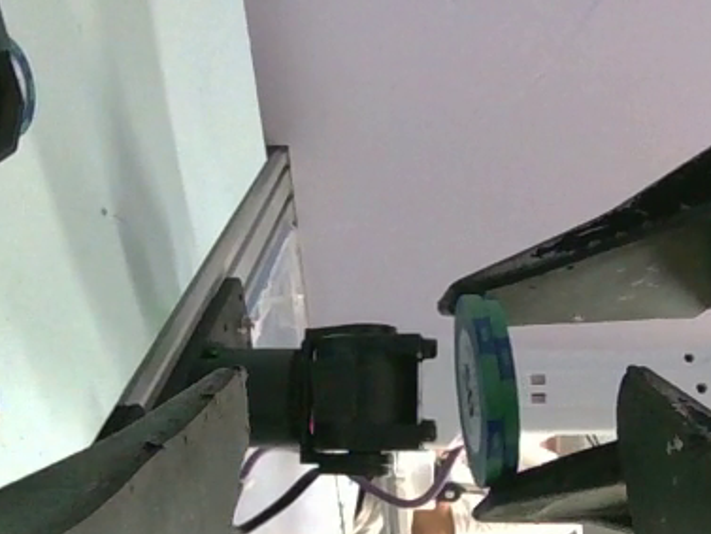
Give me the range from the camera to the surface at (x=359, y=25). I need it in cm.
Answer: That's 70 centimeters.
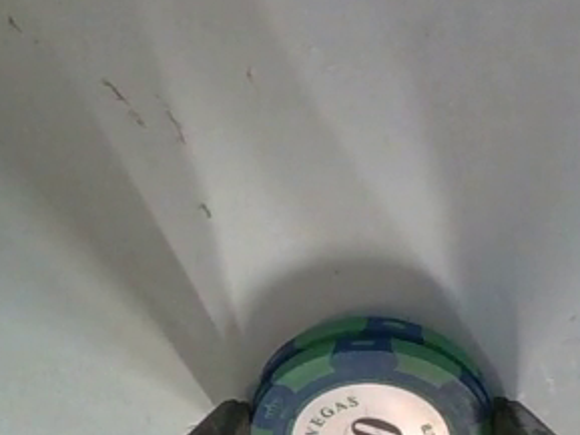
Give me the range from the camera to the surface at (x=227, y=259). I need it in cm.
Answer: That's 13 centimeters.
